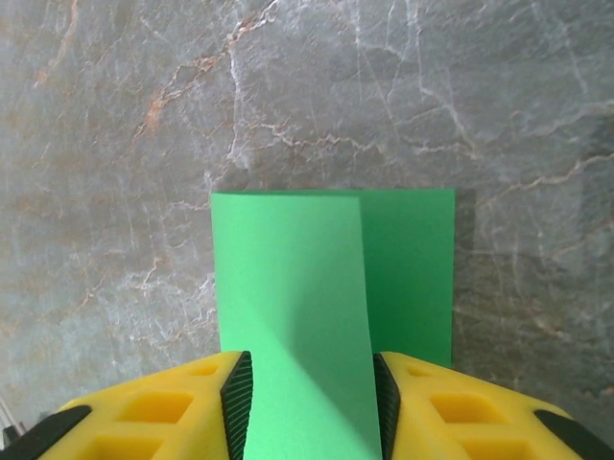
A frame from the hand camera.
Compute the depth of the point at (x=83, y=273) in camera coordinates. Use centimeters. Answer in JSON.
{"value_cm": 26.0}
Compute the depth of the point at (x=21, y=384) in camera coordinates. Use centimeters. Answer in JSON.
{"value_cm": 43.1}
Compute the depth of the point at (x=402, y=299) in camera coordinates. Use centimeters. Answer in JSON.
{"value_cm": 9.8}
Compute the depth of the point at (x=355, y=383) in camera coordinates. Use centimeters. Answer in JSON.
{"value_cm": 10.7}
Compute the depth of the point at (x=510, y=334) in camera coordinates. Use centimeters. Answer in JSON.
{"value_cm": 8.6}
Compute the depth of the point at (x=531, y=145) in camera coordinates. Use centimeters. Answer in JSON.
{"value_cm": 7.9}
